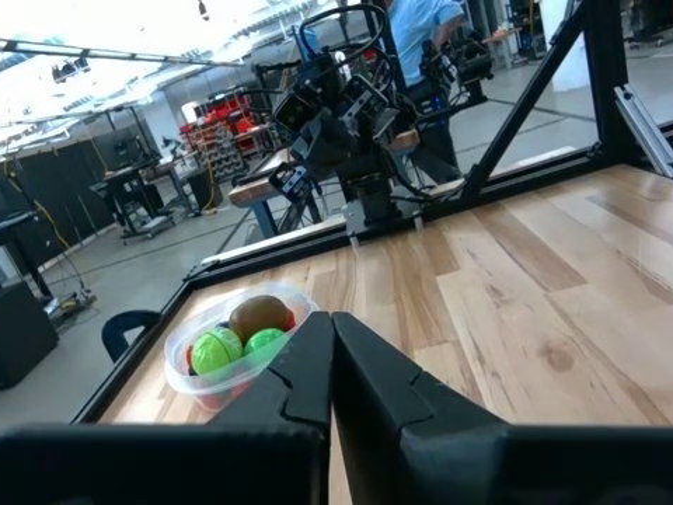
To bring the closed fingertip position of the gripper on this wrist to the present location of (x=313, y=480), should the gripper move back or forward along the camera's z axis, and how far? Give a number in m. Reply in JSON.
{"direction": "back", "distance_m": 0.074}

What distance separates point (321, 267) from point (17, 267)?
4.359 meters

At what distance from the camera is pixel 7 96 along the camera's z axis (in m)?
4.501

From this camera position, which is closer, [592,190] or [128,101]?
[592,190]

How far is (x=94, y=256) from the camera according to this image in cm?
506.3

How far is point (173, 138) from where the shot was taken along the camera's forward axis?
525.7cm

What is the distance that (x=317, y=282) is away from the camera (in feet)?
2.222

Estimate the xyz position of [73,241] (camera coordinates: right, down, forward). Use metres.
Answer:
(-2.978, -0.120, 4.887)

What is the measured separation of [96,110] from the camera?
4.894m

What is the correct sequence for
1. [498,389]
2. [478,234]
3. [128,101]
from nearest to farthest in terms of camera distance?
[498,389]
[478,234]
[128,101]

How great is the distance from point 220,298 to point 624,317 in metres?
0.557

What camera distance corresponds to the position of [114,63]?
484.3 cm

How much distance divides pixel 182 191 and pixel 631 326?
5.444 metres

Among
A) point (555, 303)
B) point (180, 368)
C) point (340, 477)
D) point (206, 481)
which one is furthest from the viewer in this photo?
point (180, 368)

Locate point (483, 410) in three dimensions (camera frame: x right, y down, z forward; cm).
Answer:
(2.0, 2.1, 6.3)

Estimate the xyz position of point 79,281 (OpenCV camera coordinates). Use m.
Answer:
(-2.572, 0.287, 4.313)

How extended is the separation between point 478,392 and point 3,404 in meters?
3.386

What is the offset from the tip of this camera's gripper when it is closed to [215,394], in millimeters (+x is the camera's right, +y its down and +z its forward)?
(-117, 117, 317)

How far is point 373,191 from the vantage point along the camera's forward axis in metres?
0.756

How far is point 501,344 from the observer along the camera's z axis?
41.3 centimetres

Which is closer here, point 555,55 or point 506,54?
point 555,55

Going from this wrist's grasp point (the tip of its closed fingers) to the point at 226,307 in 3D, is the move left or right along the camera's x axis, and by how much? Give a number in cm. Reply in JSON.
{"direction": "left", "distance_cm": 17.3}

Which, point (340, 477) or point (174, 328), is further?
point (174, 328)

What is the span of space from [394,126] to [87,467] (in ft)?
1.985

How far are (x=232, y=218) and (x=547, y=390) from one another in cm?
487.6

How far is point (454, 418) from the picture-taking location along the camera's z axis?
60 mm

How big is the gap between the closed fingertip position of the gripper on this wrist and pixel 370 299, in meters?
0.466
